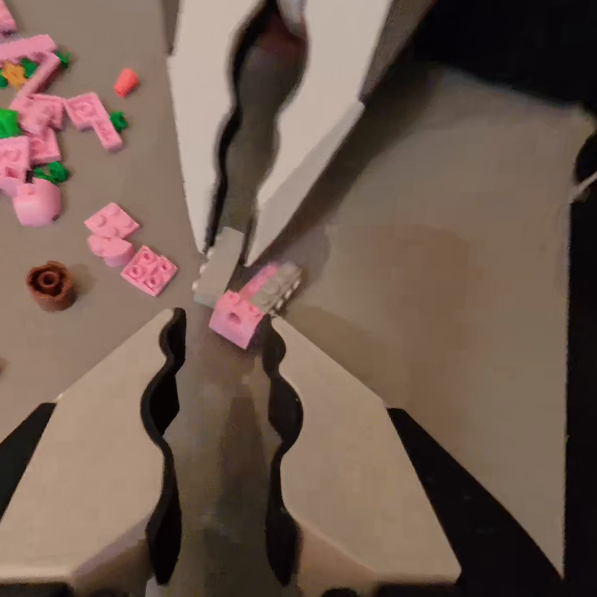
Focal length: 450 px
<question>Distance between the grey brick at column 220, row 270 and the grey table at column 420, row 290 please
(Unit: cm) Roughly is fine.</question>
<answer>It's about 9 centimetres.</answer>
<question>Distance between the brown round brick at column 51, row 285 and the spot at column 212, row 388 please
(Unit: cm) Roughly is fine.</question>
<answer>It's about 7 centimetres.</answer>
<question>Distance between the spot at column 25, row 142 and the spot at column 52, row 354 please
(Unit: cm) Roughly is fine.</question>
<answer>It's about 10 centimetres.</answer>
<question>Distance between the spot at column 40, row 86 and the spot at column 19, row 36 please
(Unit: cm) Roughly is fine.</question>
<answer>It's about 4 centimetres.</answer>
